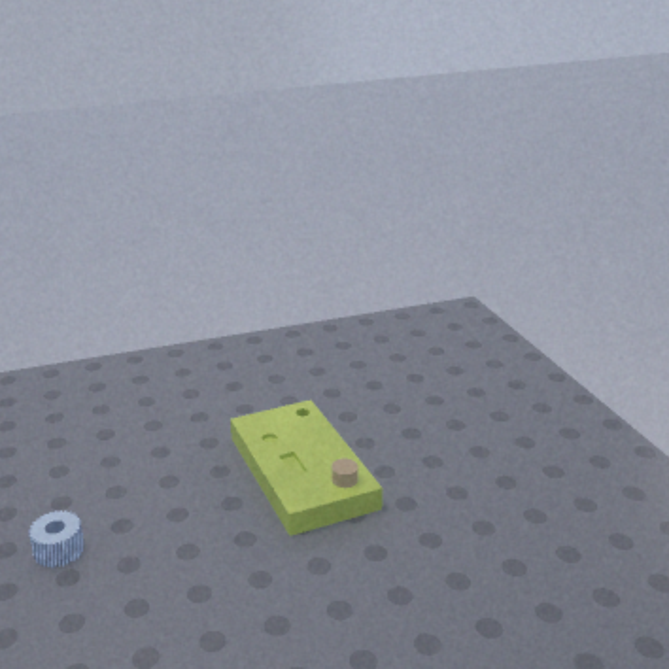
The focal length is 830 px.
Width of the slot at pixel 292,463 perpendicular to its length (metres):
0.014
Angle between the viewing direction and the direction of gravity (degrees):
62
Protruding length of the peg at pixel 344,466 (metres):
0.013
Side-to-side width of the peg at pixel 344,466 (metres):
0.021
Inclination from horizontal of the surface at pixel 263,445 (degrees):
5
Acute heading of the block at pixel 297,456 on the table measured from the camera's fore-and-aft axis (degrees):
25
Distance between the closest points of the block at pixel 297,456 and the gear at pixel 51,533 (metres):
0.146
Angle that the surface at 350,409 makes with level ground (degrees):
0
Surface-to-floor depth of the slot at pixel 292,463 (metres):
0.005
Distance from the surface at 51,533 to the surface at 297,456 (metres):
0.201
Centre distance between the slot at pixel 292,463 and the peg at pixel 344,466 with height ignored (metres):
0.047
